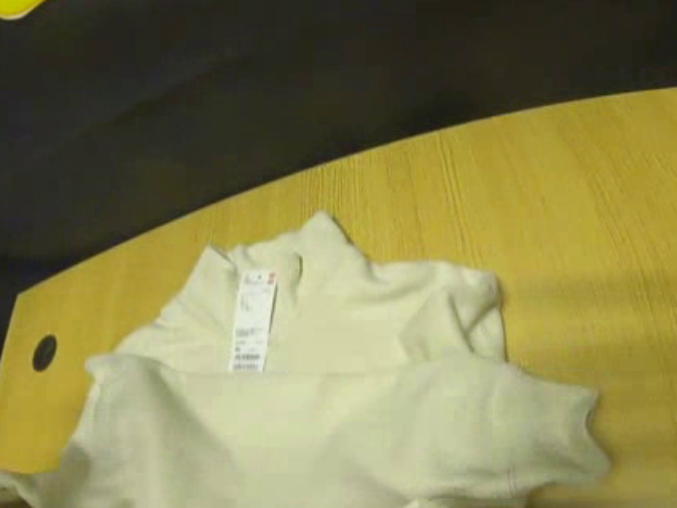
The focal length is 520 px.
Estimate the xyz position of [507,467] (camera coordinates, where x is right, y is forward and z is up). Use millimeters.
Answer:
(114, 299, -155)

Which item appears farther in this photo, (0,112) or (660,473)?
(0,112)

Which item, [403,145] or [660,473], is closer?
[660,473]

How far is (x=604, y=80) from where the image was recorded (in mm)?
488

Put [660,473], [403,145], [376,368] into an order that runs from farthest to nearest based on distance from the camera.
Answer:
[403,145] → [376,368] → [660,473]

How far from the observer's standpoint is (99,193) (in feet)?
1.983

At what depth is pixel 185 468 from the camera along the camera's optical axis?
1.267 ft

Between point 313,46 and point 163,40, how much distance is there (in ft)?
0.453

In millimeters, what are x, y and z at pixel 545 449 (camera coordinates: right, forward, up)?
(141, 300, -142)

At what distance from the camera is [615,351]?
34.7 cm

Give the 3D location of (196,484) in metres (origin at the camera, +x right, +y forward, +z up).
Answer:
(-0.121, 0.374, -0.212)

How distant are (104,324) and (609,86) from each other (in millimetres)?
685

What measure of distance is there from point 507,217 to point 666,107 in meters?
0.269

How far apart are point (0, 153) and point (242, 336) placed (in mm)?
402

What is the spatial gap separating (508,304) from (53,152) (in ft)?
1.725

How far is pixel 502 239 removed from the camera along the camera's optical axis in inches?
17.97

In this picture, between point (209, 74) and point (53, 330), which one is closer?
point (209, 74)

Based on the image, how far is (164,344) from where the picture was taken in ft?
1.674

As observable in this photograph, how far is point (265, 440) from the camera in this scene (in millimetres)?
385

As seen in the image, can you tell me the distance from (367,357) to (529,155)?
0.985 ft

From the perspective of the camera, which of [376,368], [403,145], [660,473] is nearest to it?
[660,473]

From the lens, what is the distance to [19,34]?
0.393 m

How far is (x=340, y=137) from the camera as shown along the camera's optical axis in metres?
0.561
